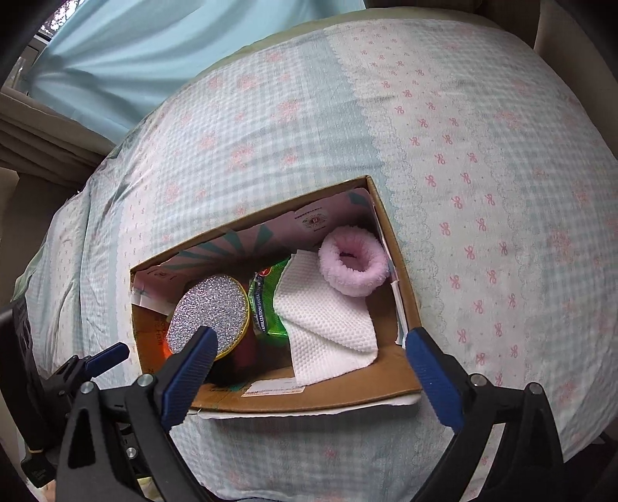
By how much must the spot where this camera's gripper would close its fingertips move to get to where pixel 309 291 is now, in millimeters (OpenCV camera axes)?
(-2, -8, 116)

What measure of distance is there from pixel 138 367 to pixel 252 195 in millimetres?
425

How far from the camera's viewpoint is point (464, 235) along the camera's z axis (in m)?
0.23

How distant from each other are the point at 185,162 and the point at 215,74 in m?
0.28

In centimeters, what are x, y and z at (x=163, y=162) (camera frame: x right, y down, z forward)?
(-33.4, -23.1, 42.6)

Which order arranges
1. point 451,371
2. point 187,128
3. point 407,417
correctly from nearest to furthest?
1. point 451,371
2. point 407,417
3. point 187,128

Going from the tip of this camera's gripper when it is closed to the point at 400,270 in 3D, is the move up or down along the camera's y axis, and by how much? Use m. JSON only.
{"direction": "up", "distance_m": 0.032}

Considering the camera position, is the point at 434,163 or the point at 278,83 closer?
the point at 434,163

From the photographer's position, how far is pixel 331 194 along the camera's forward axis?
0.19 metres

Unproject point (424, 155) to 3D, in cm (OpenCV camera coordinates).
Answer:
(14.4, -13.7, 25.2)

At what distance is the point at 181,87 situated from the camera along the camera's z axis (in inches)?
18.57

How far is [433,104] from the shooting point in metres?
0.25

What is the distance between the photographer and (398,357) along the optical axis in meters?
0.19

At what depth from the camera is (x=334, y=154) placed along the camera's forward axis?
29.1cm

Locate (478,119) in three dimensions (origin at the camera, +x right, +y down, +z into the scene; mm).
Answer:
(242, -208, 226)

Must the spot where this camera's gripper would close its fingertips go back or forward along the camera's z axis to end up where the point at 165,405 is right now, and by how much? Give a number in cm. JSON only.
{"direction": "back", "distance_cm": 6.9}

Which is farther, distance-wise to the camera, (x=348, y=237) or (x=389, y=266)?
(x=348, y=237)

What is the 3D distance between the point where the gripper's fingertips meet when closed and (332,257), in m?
0.10

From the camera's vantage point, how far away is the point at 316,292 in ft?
0.81

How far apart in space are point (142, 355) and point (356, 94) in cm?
48.0

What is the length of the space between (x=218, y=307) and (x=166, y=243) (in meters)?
0.24

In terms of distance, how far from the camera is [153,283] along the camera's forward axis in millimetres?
280

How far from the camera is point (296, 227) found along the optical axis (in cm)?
22.3

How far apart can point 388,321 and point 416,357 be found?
140 mm

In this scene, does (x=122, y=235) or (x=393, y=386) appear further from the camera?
(x=122, y=235)

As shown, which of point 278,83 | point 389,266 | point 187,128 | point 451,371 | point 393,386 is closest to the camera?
point 451,371

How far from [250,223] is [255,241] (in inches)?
1.46
